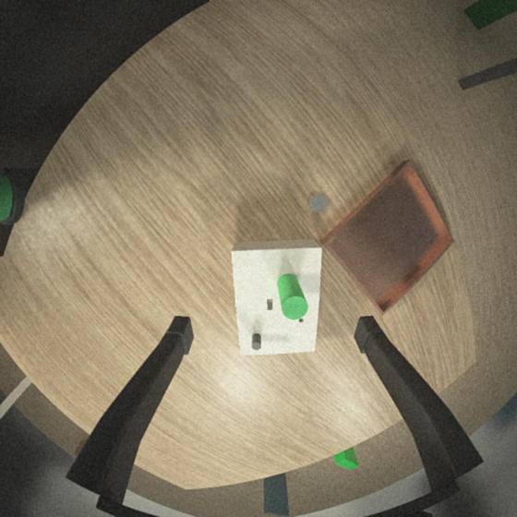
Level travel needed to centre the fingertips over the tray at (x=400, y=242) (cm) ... 14.9
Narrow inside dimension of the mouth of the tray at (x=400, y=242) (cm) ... 11.4
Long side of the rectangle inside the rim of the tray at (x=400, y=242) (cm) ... 12.9
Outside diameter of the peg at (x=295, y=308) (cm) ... 2.0
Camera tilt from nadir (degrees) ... 17
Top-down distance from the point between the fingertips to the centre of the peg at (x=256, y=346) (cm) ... 6.3
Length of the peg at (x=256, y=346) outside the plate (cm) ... 1.6
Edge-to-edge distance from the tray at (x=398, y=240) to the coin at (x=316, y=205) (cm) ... 2.2
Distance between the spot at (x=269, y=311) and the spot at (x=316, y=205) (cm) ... 11.5
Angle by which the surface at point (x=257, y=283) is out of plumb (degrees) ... 90
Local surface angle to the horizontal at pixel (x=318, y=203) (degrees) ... 0
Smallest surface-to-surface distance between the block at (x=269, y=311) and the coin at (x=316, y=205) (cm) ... 2.9
